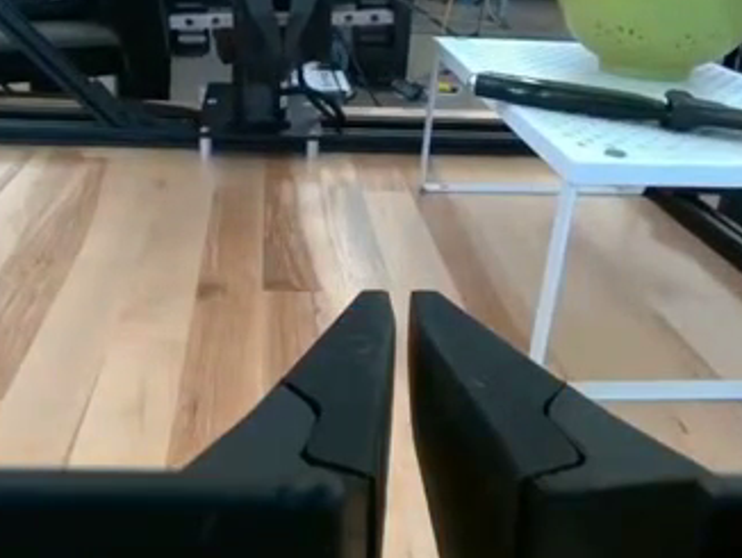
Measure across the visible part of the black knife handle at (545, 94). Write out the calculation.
True size: about 11.1 cm
Endpoints: (474, 84), (665, 112)
Apparent size = sqrt((665 - 474)^2 + (112 - 84)^2) = 193 px
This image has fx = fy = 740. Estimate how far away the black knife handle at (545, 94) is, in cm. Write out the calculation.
Depth = focal length * true size / apparent size = 740 * 11.1 / 193 = 42.6 cm
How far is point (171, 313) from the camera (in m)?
0.456
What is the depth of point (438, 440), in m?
0.085
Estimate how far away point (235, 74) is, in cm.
72.7
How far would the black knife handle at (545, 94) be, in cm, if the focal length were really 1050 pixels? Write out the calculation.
Depth = focal length * true size / apparent size = 1050 * 11.1 / 193 = 60.4 cm
